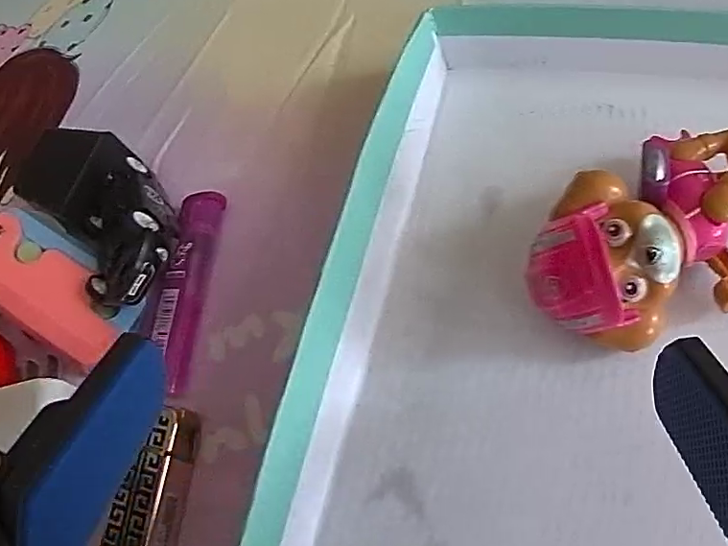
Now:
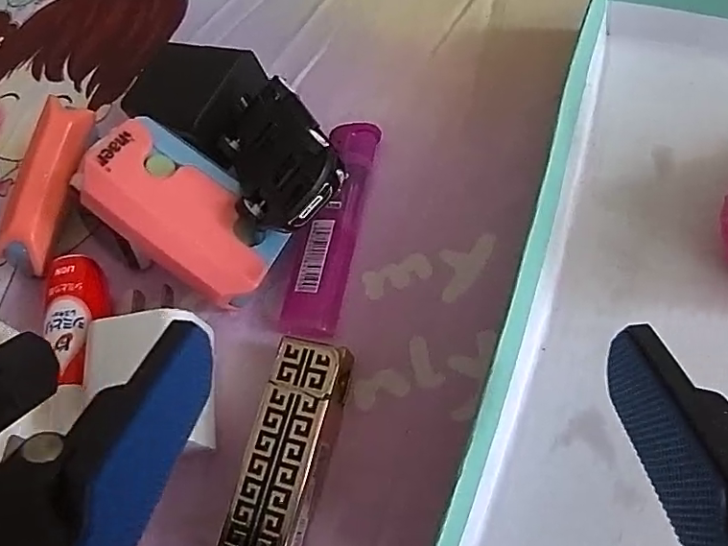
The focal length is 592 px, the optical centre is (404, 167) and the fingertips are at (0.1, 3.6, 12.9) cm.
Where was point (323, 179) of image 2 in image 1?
[142, 259]
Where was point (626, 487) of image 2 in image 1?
[438, 541]
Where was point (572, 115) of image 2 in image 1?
[380, 167]
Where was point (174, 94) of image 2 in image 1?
[49, 179]
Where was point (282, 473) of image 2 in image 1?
[134, 520]
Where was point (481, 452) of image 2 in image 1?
[273, 509]
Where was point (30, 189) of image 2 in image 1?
out of view
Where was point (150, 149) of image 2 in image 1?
[19, 237]
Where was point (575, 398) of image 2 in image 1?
[387, 455]
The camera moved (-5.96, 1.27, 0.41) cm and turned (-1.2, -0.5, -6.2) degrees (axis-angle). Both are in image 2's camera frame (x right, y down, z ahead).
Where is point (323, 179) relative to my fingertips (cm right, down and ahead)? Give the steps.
In image 1: (142, 259)
Lens distortion: too large to triangulate
Depth by eye: about 16.8 cm
Right of the camera = (x - centre x) * depth / focal length = (323 - 404) * 16.8 / 592 = -2.3 cm
Down from the camera = (y - centre y) * depth / focal length = (179 - 167) * 16.8 / 592 = 0.3 cm
Offset = (right, down, depth) - fingertips = (-2.3, 0.3, 16.8) - (0.1, 3.6, 12.9) = (-2.4, -3.3, 3.9) cm
Would closing now pinch that exact spot? no
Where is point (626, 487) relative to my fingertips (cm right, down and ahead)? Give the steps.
In image 1: (438, 541)
Lens distortion: too large to triangulate
Depth by eye: about 13.3 cm
Right of the camera: about 5.9 cm
Down from the camera: about 8.5 cm
Offset = (right, down, depth) - fingertips = (5.9, 8.5, 13.3) - (0.1, 3.6, 12.9) = (5.8, 4.9, 0.4) cm
Would closing now pinch that exact spot? no
